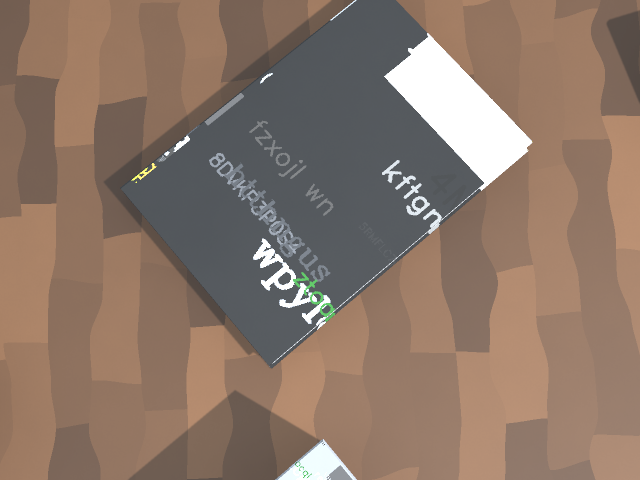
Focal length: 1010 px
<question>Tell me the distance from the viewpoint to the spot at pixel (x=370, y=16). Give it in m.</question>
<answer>0.528 meters</answer>
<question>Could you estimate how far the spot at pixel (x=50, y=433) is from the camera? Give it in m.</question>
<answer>0.496 meters</answer>
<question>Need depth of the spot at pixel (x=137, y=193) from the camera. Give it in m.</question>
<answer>0.509 meters</answer>
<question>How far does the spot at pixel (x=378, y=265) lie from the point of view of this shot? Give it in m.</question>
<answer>0.496 meters</answer>
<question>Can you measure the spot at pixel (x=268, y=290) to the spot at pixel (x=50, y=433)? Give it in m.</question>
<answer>0.128 meters</answer>
